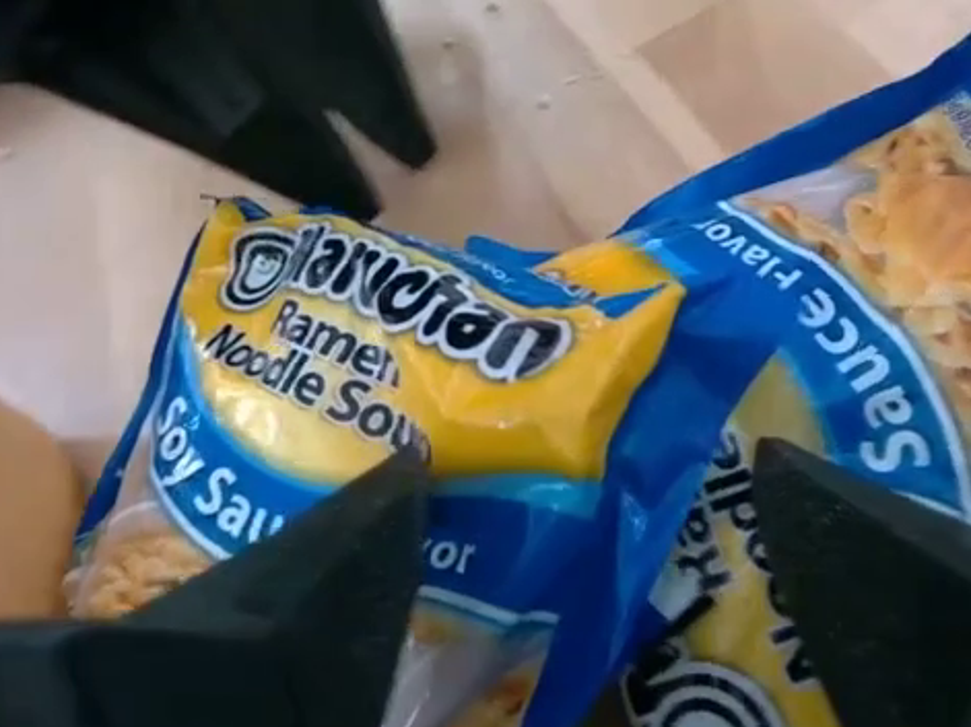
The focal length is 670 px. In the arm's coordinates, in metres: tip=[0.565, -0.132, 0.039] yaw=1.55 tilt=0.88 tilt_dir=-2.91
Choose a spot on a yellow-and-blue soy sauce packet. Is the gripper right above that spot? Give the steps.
Yellow-and-blue soy sauce packet: at (427, 371)
Going straight down, the gripper lands at: (593, 487)
Gap right in the picture ≈ -0.024 m
Gap up in the picture ≈ 0.016 m
Picture right, in the arm's axes = (cos(yaw), sin(yaw)) = (cos(1.55), sin(1.55)) = (0.021, 1.000)
Picture up, in the arm's axes = (-sin(yaw), cos(yaw)) = (-1.000, 0.021)
Move = gap right · picture right + gap up · picture up = -0.024 · (0.021, 1.000) + 0.016 · (-1.000, 0.021) = (-0.017, -0.024) m
Goal = tip + move = (0.565, -0.132) + (-0.017, -0.024) = (0.548, -0.156) m
Distance to move = √((-0.017)² + (-0.024)²) = 0.029 m
Lined up (within 0.02 m)? 0.029 ≥ 0.02, so no
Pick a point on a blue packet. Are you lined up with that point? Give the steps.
Blue packet: at (901, 246)
Going straight down, the gripper lands at: (593, 487)
Gap right in the picture ≈ 0.054 m
Gap up in the picture ≈ 0.036 m
Picture right, in the arm's axes = (cos(yaw), sin(yaw)) = (cos(1.55), sin(1.55)) = (0.021, 1.000)
Picture up, in the arm's axes = (-sin(yaw), cos(yaw)) = (-1.000, 0.021)
Move = gap right · picture right + gap up · picture up = 0.054 · (0.021, 1.000) + 0.036 · (-1.000, 0.021) = (-0.035, 0.055) m
Goal = tip + move = (0.565, -0.132) + (-0.035, 0.055) = (0.530, -0.077) m
Distance to move = √((-0.035)² + 0.055²) = 0.065 m
Lined up (within 0.02 m)? 0.065 ≥ 0.02, so no
